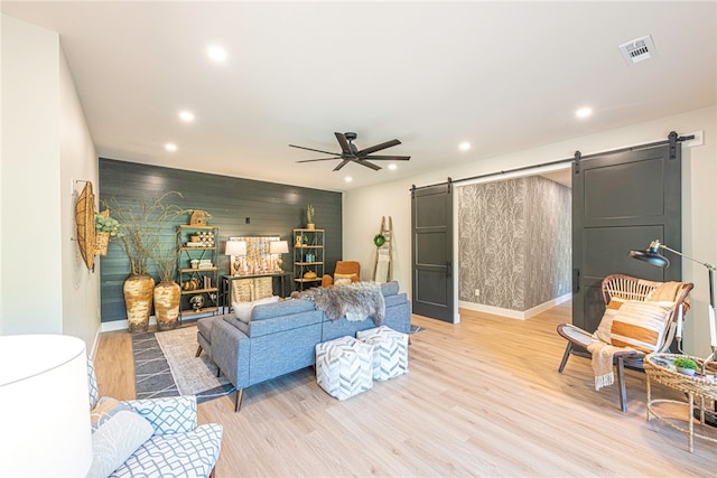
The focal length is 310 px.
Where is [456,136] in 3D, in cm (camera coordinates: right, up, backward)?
(119, 125, -372)

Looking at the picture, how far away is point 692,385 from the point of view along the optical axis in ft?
6.61

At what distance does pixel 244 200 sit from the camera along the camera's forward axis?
6074 mm

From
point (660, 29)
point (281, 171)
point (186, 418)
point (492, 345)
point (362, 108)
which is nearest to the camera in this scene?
point (186, 418)

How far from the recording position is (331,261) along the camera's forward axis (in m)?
7.50

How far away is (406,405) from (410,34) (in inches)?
108

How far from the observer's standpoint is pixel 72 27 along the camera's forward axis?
6.02 feet

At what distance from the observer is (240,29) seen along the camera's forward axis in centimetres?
184

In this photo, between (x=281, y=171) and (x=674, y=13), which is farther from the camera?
(x=281, y=171)

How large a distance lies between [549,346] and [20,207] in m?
5.18

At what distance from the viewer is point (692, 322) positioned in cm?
305

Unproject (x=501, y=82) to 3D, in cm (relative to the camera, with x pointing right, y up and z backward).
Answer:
(114, 125, -245)

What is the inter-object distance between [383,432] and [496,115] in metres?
3.06

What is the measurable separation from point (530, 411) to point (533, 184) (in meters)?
4.43

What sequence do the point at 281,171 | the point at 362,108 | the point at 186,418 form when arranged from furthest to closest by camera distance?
the point at 281,171 > the point at 362,108 > the point at 186,418

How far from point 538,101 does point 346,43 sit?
6.24 ft

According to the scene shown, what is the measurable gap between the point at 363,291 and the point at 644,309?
103 inches

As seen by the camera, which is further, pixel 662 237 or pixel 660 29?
pixel 662 237

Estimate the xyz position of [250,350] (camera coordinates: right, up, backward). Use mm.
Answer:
(-905, -938, -2568)

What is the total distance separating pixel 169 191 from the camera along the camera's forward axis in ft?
17.3

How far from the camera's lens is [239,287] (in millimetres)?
5758

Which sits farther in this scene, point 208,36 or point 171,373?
point 171,373

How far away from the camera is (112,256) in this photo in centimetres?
476
